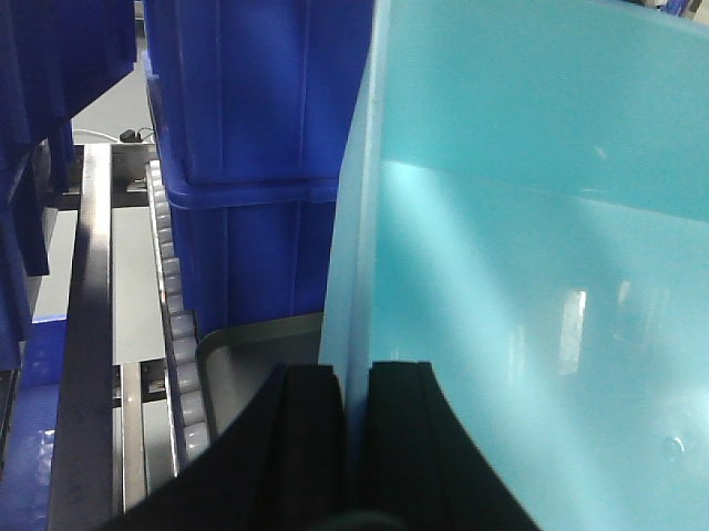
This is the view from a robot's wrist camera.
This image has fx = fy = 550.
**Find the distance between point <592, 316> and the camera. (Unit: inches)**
Approximately 9.4 in.

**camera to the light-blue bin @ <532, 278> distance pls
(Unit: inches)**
Approximately 9.5 in.

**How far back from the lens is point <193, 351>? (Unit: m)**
Approximately 0.558 m.

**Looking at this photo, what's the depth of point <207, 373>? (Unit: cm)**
Approximately 53.9 cm.

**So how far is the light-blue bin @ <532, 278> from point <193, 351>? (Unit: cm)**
Approximately 40.7 cm.

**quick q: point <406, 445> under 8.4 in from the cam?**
Yes.

